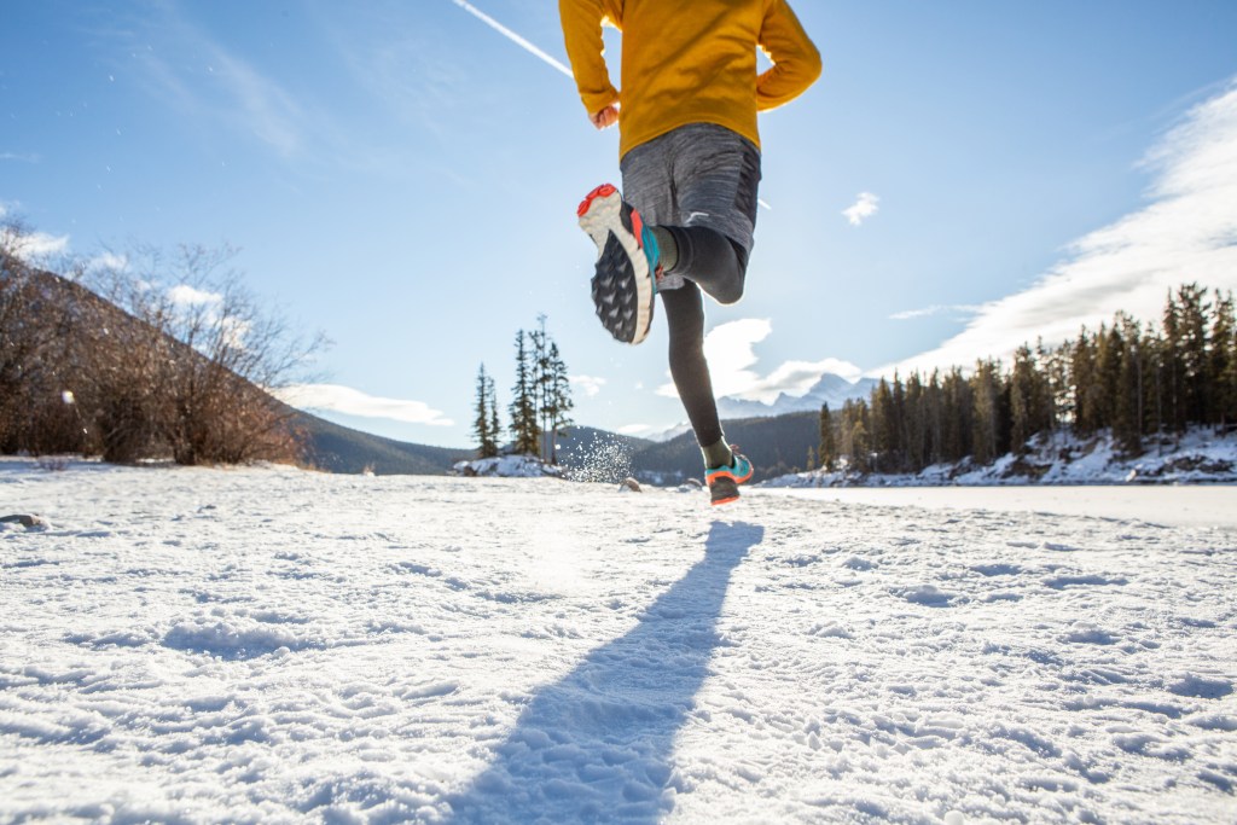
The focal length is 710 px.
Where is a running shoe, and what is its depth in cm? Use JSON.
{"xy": [621, 263], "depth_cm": 128.2}
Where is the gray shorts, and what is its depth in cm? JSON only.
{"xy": [696, 181], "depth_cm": 160.8}
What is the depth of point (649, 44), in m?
1.729
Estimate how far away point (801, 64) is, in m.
1.876
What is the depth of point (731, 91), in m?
1.658
